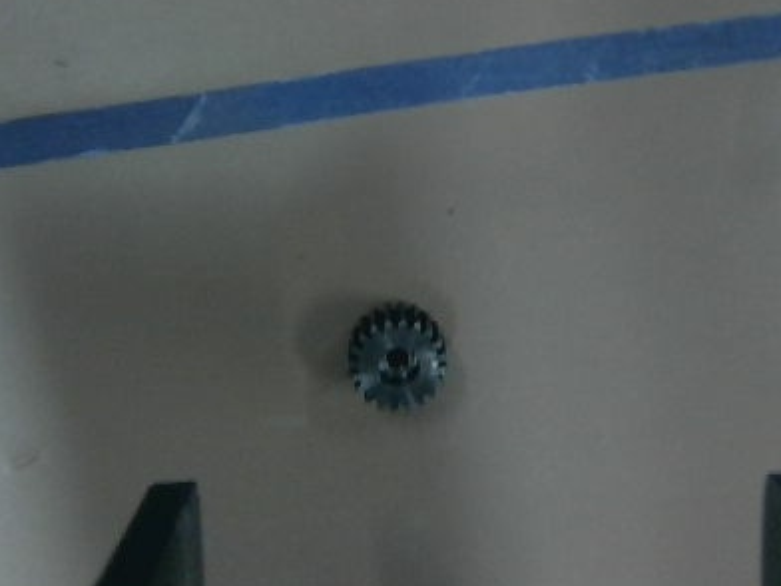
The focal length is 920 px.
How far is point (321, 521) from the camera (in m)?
0.22
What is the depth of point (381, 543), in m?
0.22
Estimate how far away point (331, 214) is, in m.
0.20
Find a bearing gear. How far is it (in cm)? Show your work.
Location: (395, 341)
Endpoints: (397, 303), (397, 409)
Span in the image = 409 - 303 = 106 px
Actual span ~ 2.3 cm
Distance = focal length * actual span / span in the image = 920 * 2.3 / 106 = 20.0 cm
